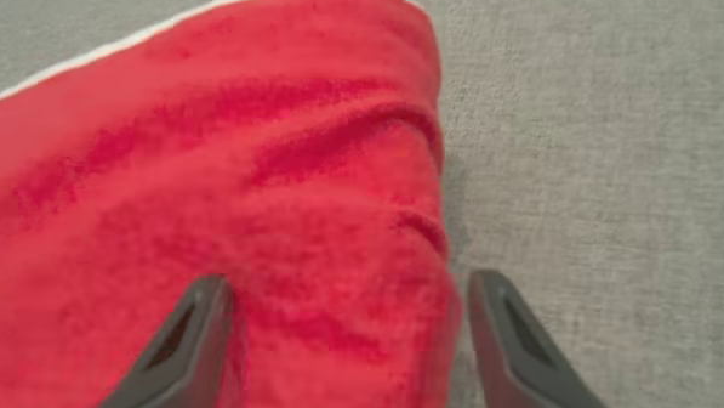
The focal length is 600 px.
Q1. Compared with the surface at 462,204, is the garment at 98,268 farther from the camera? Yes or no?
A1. No

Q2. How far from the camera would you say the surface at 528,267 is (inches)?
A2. Its depth is about 5.6 inches.

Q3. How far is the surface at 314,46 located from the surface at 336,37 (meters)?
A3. That's roughly 0.005 meters.

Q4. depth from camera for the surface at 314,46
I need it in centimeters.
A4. It's 12.4 centimeters away.

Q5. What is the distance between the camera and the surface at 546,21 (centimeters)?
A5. 20.5 centimeters, roughly.

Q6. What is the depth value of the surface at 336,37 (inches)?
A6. That's 4.9 inches.

